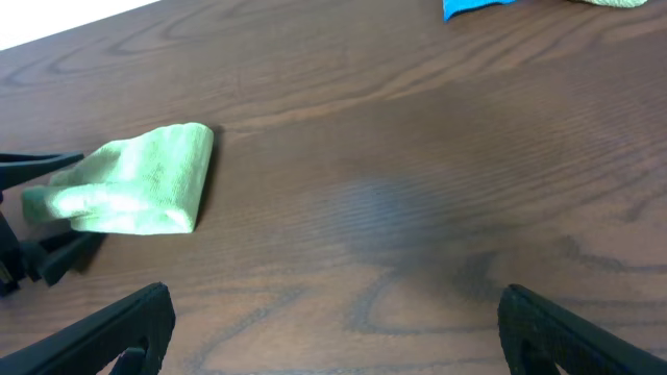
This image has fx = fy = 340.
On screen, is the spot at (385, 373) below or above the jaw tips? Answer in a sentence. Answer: The spot at (385, 373) appears below the jaw tips in the picture.
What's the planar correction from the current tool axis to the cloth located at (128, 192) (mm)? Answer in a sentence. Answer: The sideways and vertical offset from the gripper's axis to the cloth located at (128, 192) is 190 millimetres to the left and 64 millimetres down.
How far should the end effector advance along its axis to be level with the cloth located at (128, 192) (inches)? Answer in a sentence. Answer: Only counting the approach direction, the cloth located at (128, 192) is forward of the fingertip plane by 8.3 inches.
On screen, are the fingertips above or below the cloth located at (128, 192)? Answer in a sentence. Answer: In the camera image, the fingertips are below the cloth located at (128, 192).
